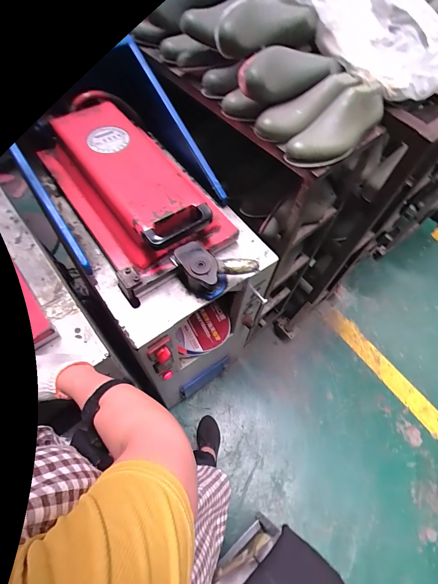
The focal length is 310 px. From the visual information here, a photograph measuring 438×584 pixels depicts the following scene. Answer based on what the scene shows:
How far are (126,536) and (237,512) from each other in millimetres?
1289

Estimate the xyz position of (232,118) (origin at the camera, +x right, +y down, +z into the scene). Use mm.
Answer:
(28, -369, 661)

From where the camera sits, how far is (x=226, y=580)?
2.484 feet

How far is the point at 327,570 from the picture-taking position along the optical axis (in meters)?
0.766

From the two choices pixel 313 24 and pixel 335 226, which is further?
pixel 335 226

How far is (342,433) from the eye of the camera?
1.390 meters

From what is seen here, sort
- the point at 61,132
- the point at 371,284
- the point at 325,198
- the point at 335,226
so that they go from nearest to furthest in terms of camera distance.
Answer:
1. the point at 61,132
2. the point at 325,198
3. the point at 335,226
4. the point at 371,284

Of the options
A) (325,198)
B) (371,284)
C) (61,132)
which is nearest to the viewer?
(61,132)

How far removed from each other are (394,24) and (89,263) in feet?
2.846

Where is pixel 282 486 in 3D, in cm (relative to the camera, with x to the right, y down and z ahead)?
(26.2, 80.0, 127.9)

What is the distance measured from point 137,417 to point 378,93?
0.764m

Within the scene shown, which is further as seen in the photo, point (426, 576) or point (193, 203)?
point (426, 576)

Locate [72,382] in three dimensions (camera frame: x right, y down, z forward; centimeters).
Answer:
(-22.6, 13.9, 47.9)

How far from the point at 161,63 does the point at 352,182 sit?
0.592m

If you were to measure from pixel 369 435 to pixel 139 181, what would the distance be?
4.676 ft

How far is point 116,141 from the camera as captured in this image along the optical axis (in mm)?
723

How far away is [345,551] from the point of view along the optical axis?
116.4 cm

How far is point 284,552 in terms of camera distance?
2.586 feet

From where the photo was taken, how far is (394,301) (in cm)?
175.4

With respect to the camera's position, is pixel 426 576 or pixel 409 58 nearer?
pixel 409 58

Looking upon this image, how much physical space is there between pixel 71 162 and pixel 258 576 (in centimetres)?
111.4

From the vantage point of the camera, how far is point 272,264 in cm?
75.0

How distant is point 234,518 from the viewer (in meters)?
1.220
